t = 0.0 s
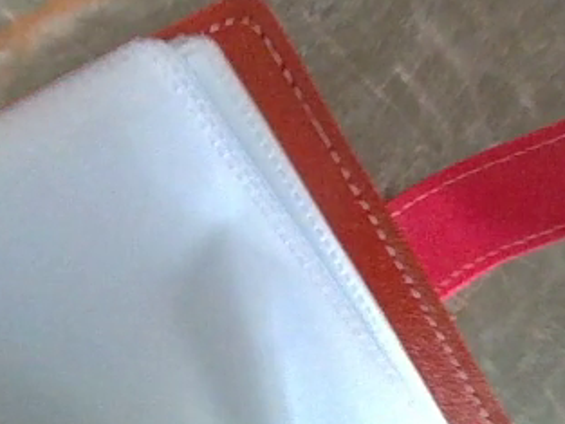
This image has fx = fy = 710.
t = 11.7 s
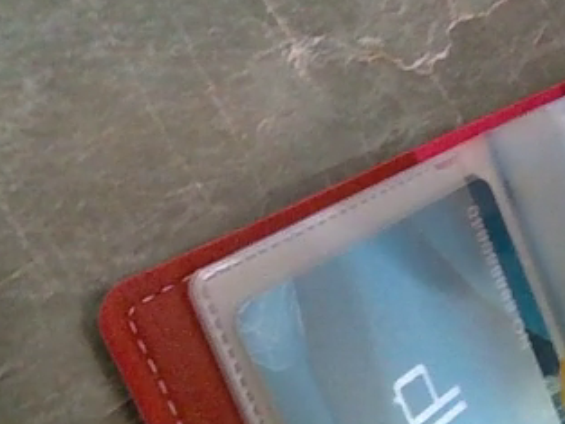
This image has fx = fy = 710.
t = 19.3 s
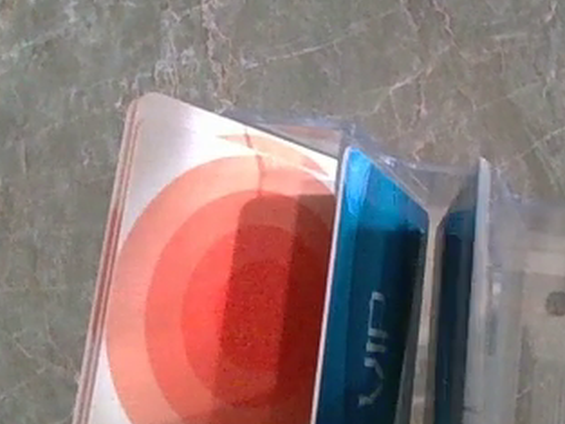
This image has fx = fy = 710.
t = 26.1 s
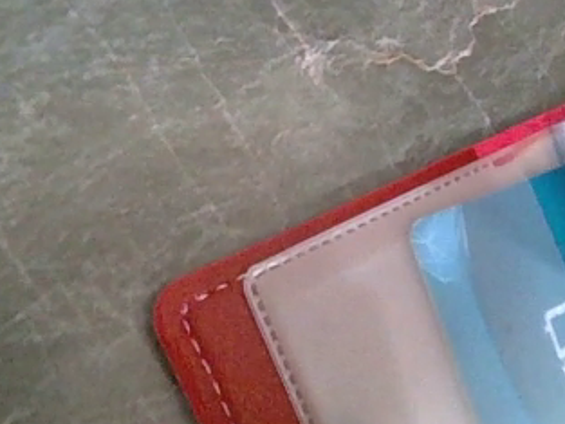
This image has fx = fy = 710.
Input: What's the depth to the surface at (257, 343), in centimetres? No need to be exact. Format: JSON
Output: {"answer_cm": 9}
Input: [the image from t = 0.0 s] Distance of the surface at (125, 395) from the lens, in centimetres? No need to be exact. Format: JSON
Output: {"answer_cm": 9}
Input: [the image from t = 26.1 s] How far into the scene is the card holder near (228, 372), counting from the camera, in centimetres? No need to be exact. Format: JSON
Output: {"answer_cm": 9}
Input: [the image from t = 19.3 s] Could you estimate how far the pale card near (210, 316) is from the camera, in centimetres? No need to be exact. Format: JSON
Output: {"answer_cm": 11}
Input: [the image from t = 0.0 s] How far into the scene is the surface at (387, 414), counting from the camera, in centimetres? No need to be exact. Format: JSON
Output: {"answer_cm": 11}
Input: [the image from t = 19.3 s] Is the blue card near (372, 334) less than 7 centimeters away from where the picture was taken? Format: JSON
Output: {"answer": false}
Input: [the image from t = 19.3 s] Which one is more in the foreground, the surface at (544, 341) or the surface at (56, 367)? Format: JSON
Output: {"answer": "surface at (544, 341)"}
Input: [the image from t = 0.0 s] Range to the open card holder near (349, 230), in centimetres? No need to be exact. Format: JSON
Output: {"answer_cm": 11}
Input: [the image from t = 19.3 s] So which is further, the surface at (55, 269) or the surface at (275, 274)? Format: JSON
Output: {"answer": "surface at (55, 269)"}
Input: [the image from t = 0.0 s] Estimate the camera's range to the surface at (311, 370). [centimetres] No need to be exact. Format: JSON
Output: {"answer_cm": 10}
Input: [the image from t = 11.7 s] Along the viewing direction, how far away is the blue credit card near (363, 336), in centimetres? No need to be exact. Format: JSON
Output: {"answer_cm": 11}
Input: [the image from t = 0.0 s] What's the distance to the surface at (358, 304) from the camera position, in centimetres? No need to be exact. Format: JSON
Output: {"answer_cm": 11}
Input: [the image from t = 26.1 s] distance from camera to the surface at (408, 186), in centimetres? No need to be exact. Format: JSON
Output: {"answer_cm": 11}
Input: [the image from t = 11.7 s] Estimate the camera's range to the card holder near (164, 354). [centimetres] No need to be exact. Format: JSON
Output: {"answer_cm": 10}
